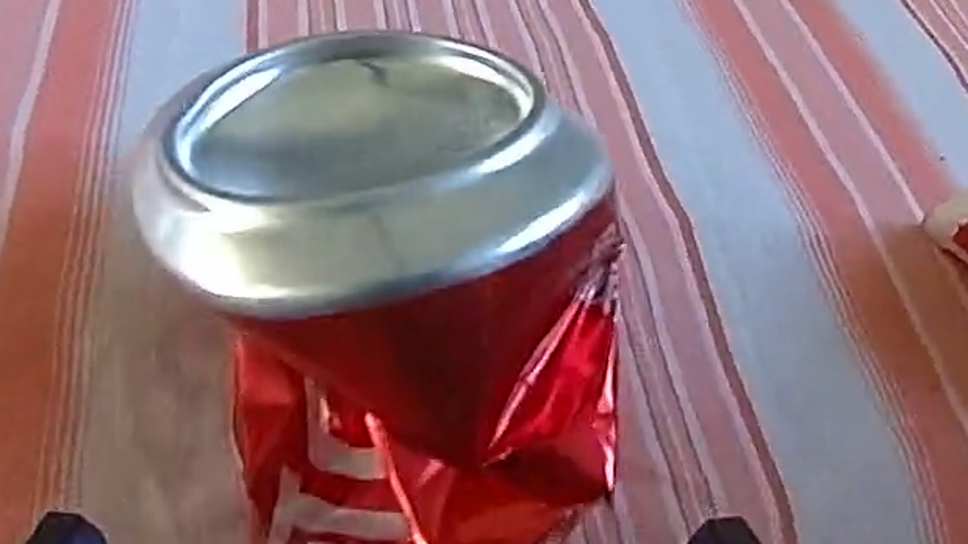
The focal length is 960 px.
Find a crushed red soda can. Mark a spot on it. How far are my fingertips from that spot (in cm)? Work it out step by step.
Where the fingertips would meet: pixel (392, 514), depth: about 13.1 cm
Crushed red soda can: pixel (394, 224), depth: about 11.0 cm
Forward = object depth - fingertip depth = 11.0 - 13.1 = -2.1 cm
Right of the fingertips: about 0.0 cm
Down from the fingertips: about -3.9 cm
Total distance = sqrt(forward^2 + right^2 + down^2) = sqrt((-2.1)^2 + 0.0^2 + (-3.9)^2) = 4.4 cm
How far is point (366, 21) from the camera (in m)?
0.216
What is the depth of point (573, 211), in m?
0.115
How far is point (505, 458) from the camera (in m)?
0.111
